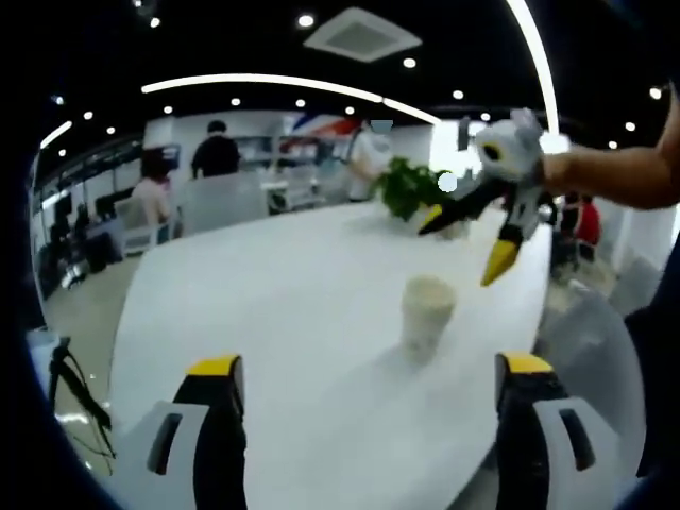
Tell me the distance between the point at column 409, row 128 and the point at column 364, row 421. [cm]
689.2 cm
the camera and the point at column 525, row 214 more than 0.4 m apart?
no
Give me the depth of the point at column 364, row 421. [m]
0.222 m
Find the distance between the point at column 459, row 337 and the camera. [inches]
14.1 in
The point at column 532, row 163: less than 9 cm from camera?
no
